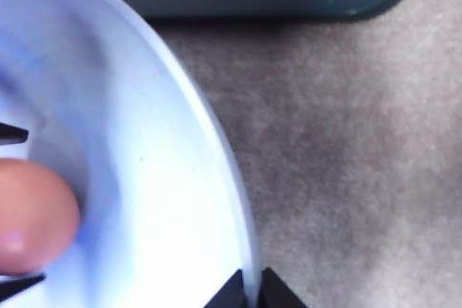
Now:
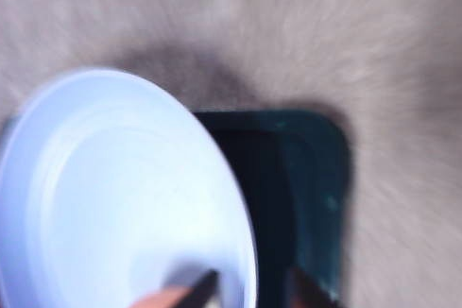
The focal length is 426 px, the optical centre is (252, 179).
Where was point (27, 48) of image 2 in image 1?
out of view
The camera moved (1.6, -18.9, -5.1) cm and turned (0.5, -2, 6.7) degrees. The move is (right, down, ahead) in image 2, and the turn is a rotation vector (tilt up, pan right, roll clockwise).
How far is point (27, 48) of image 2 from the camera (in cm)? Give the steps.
Match in image 1: out of view, so can't triangulate
Depth ≈ 30.1 cm
